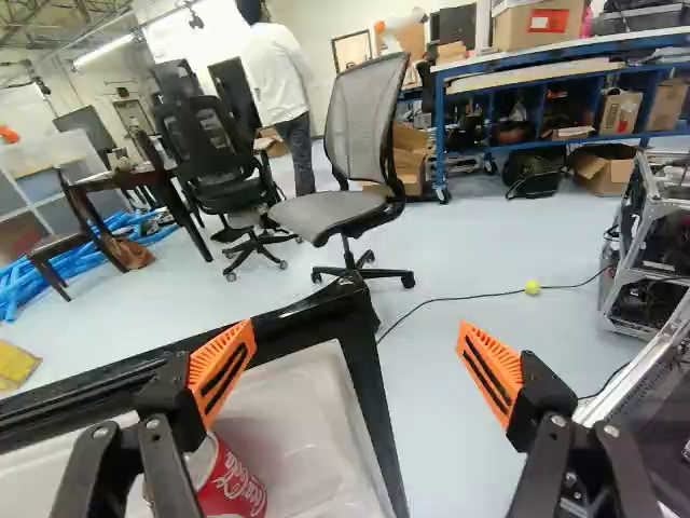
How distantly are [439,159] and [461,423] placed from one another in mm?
1937

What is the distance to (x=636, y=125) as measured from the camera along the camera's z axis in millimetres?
1712

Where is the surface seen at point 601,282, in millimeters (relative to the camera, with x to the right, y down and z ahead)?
(1096, 58, 1134)

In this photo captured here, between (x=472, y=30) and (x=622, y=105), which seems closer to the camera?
(x=622, y=105)

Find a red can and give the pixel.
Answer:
(224, 476)

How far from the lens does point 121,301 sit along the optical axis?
1.89 meters

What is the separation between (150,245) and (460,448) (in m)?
3.29

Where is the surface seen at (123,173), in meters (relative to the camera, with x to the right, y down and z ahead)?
(-1.689, -0.698, 1.840)

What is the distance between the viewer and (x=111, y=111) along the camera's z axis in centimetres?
584.7

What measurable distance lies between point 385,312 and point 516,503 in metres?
1.25

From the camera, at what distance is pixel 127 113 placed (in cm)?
610.1

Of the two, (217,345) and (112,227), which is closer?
(217,345)

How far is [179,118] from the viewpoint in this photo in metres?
1.44

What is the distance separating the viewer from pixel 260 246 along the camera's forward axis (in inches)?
77.28

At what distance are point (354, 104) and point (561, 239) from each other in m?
1.44

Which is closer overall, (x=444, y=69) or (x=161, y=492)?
(x=161, y=492)

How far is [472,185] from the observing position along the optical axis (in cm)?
250.4

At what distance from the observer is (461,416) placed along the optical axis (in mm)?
852
